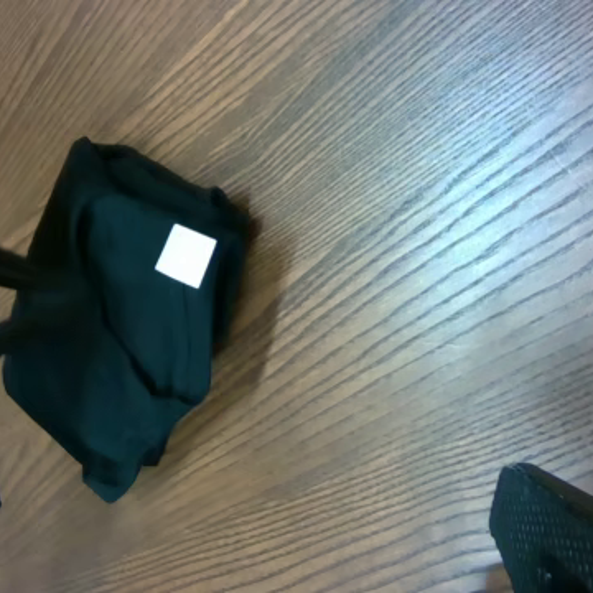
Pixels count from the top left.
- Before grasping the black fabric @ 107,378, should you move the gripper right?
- no
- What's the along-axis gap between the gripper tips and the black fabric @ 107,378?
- approx. 245 millimetres
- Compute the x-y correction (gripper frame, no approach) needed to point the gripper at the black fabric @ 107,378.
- 97 millimetres to the left and 139 millimetres down
